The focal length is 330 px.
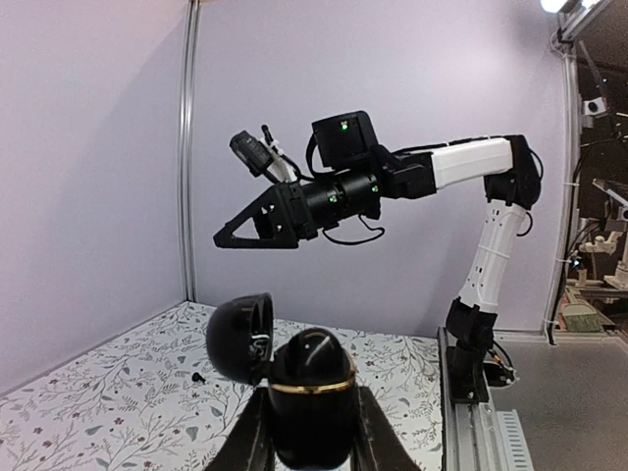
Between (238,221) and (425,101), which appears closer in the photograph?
(238,221)

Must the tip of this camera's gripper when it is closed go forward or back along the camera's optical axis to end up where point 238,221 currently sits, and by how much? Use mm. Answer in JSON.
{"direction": "forward", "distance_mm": 234}

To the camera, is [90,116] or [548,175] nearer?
[90,116]

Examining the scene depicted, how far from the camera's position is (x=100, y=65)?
1.933ft

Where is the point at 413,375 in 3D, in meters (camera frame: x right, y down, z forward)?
(0.197, 0.277, 0.581)

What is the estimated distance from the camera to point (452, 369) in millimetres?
560

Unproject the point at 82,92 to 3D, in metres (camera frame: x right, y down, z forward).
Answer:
(-0.490, -0.297, 0.562)

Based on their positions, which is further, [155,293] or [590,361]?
[155,293]

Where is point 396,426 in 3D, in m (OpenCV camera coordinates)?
(0.131, 0.299, 0.441)

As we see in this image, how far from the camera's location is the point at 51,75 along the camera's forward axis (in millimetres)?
476

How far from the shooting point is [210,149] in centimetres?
90.4

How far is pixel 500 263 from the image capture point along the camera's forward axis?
0.510m

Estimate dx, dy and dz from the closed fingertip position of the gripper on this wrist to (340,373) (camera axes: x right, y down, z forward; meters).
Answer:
(0.006, -0.019, -0.022)

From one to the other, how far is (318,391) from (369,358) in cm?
63.4

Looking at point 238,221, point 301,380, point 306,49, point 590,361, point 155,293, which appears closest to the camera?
point 301,380

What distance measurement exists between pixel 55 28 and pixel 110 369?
0.696 m

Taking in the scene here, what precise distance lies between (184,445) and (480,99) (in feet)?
2.891

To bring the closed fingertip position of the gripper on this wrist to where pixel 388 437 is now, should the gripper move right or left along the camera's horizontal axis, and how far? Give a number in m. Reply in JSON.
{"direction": "right", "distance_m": 0.016}

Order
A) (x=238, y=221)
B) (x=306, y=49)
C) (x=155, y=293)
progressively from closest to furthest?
1. (x=238, y=221)
2. (x=306, y=49)
3. (x=155, y=293)

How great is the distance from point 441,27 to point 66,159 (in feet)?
2.931

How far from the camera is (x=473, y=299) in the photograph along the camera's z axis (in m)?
0.524

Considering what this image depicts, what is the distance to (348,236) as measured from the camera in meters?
0.820

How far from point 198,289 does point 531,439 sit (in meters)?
0.936

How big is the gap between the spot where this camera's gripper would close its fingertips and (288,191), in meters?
0.262

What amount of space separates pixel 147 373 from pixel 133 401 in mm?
93

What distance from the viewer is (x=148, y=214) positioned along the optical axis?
0.813 m

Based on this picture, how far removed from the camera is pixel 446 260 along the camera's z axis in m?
0.752
